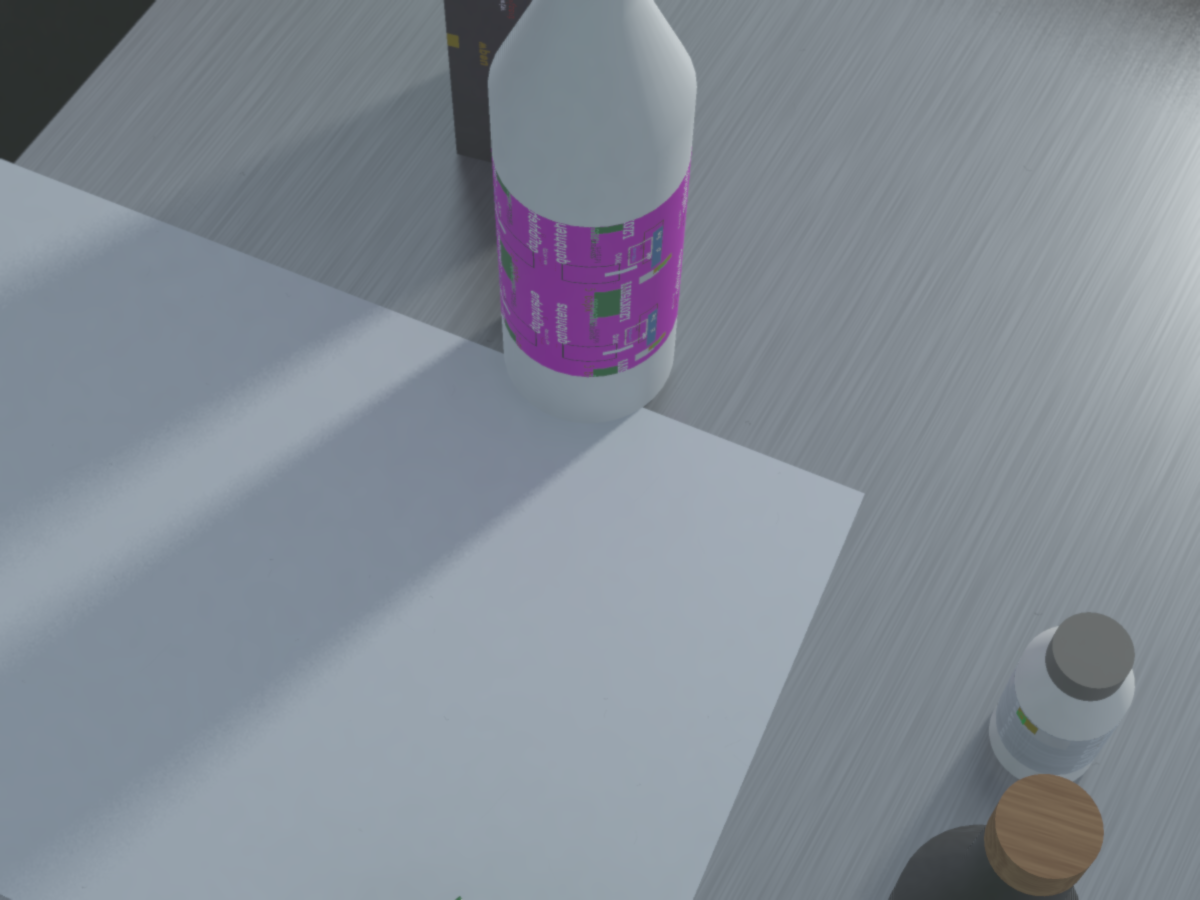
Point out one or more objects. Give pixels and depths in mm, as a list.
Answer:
- bottle [1064, 698]: 739 mm

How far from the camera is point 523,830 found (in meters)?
0.789

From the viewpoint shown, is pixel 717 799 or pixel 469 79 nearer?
pixel 717 799

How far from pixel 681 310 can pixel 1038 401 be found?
0.536 feet

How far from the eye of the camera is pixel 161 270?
2.988 feet

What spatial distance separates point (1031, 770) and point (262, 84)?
1.577 ft

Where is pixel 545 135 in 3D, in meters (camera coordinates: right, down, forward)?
(-0.019, -0.111, 0.708)

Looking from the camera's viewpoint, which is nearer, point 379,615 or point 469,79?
point 379,615

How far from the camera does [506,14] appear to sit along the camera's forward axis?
2.772 feet

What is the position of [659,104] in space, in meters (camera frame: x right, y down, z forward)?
(0.021, -0.122, 0.707)

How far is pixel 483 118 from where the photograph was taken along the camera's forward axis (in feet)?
2.996

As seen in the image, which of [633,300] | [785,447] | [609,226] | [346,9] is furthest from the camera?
[346,9]

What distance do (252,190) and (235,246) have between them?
3.2 centimetres

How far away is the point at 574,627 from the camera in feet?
2.724

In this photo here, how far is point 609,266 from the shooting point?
2.520 ft

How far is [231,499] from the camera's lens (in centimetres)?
85.6

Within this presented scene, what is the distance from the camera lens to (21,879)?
2.551ft

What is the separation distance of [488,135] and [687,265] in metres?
0.110
